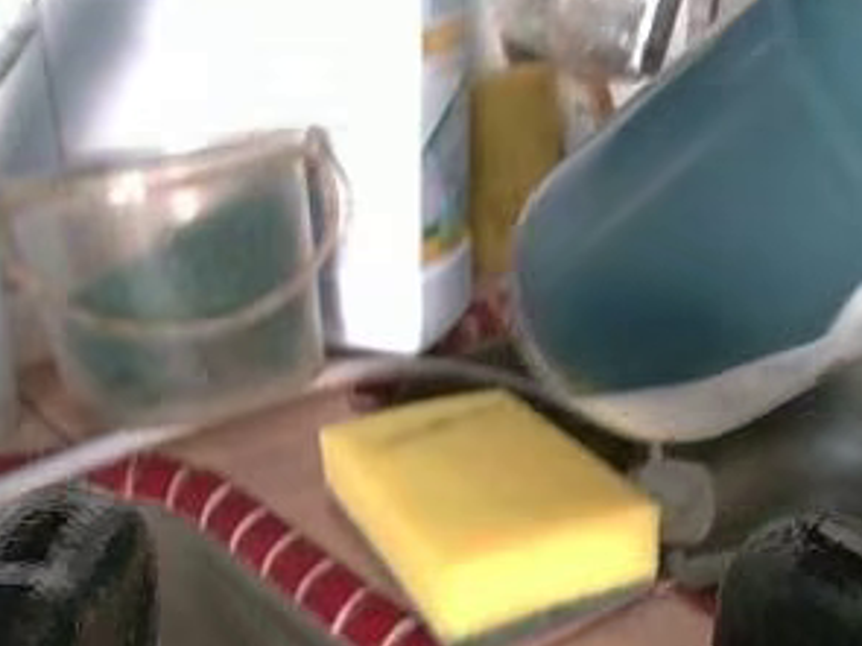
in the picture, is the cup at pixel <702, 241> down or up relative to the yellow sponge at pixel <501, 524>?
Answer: up
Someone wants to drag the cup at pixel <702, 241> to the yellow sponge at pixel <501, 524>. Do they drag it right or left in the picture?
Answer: left
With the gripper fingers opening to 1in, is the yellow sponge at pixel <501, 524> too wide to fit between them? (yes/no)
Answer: Yes
